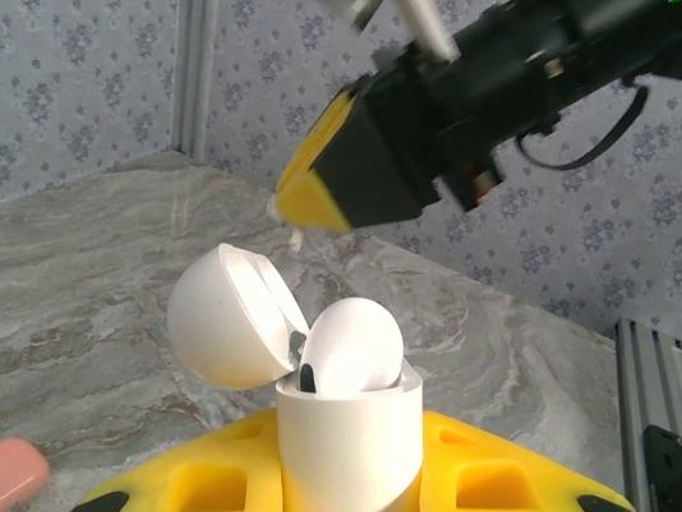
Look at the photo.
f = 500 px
the open white charging case @ (x=351, y=439) z distance from camera	2.5 inches
pixel (x=635, y=307) or pixel (x=3, y=58) in front	Pixel (x=3, y=58)
measured depth of pixel (x=293, y=132)	31.6 inches
pixel (x=493, y=390) vs pixel (x=508, y=41) depth delta	12.4 inches
front-most of pixel (x=272, y=47), pixel (x=63, y=236)	Pixel (x=63, y=236)
est. distance pixel (x=272, y=47) to the open white charging case @ (x=351, y=439)	30.8 inches
